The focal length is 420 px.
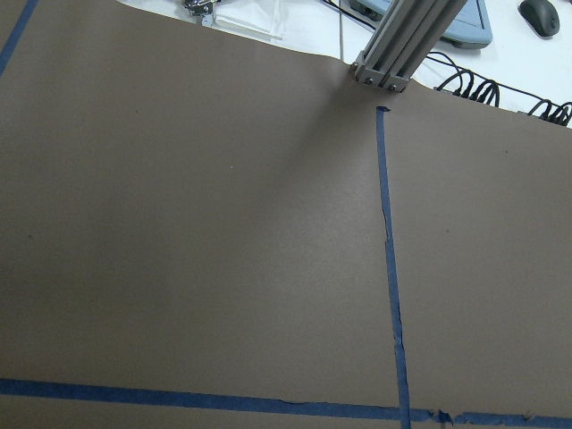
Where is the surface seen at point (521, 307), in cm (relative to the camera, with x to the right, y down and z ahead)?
(24.9, 9.6, 44.0)

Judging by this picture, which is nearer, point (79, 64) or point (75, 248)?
point (75, 248)

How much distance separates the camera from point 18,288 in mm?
311

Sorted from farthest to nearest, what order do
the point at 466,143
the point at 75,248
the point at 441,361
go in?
the point at 466,143 → the point at 441,361 → the point at 75,248

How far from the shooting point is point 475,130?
0.545 m

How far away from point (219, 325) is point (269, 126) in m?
0.219

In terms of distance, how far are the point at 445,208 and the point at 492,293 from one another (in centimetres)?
10.3

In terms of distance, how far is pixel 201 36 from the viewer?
47.8 centimetres

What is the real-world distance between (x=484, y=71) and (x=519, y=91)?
0.255 ft

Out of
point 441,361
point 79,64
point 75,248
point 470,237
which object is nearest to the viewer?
point 75,248

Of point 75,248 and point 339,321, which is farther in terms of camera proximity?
point 339,321

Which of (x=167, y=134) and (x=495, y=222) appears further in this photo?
(x=495, y=222)

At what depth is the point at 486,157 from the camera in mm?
528

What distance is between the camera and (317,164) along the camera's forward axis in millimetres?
445

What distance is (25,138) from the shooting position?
36.4 centimetres

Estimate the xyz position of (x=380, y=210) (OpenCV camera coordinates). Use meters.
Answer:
(0.100, -0.007, 0.442)

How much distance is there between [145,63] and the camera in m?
0.437

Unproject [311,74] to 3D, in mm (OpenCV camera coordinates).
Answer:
(30, -172, 501)

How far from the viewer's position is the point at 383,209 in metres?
0.444

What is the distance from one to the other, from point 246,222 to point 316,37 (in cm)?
43.6

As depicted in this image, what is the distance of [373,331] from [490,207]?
228 mm

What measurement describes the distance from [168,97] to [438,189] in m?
0.315

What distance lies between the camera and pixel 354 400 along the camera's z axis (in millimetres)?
346
